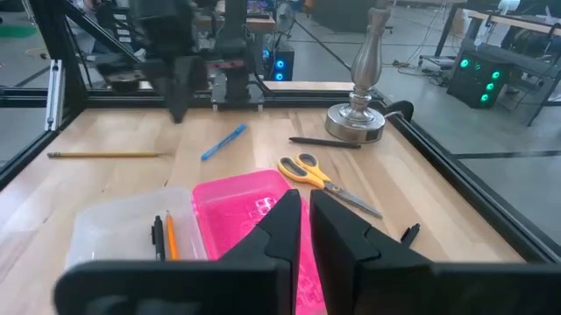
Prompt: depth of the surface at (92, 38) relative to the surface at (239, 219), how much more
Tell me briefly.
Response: Looks like 20.2 cm.

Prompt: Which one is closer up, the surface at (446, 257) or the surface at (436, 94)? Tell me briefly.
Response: The surface at (446, 257), I think.

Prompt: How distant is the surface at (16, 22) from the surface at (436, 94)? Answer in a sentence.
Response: It's about 585.9 cm.

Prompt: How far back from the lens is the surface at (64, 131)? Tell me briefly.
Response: Somewhere near 55.5 cm.

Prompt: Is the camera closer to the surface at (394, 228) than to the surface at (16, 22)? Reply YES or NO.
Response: YES

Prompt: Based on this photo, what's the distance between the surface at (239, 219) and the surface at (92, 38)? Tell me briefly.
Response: Best guess: 51.9 cm.

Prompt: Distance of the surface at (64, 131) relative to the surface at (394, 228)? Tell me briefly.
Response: Just about 62.5 cm.

